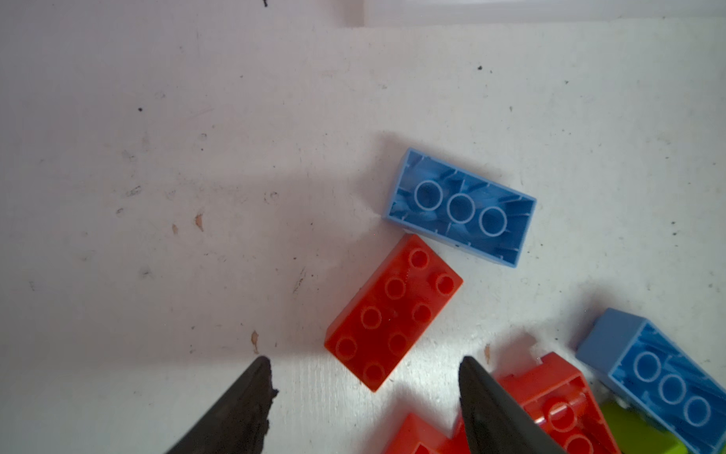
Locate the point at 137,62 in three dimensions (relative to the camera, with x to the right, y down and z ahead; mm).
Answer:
(-115, -79, 135)

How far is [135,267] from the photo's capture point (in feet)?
0.44

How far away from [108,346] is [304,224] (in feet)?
0.37

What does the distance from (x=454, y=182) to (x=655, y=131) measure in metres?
0.13

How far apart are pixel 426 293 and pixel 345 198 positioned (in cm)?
6.0

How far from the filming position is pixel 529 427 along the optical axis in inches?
2.51

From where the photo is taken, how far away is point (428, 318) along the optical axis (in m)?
0.12

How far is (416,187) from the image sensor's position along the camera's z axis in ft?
0.40

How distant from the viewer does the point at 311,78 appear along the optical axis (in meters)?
0.14

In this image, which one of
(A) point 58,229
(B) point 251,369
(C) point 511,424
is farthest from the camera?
(A) point 58,229

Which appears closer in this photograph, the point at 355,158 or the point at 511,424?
the point at 511,424

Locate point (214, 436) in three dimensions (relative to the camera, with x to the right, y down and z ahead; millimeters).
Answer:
(-35, 46, 63)

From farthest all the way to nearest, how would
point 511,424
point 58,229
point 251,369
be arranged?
point 58,229, point 251,369, point 511,424

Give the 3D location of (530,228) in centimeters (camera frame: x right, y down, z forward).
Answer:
(9.2, 0.1, 14.5)

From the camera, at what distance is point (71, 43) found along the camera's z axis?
13.4 cm

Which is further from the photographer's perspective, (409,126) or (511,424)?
(409,126)

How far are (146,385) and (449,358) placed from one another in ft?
0.51

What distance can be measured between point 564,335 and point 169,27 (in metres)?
0.26

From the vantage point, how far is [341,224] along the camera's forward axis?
14.0 centimetres

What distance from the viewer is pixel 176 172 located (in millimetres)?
136

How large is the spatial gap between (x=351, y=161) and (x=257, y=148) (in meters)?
0.05

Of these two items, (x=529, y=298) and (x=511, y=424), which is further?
(x=529, y=298)

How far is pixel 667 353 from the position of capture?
4.98 inches
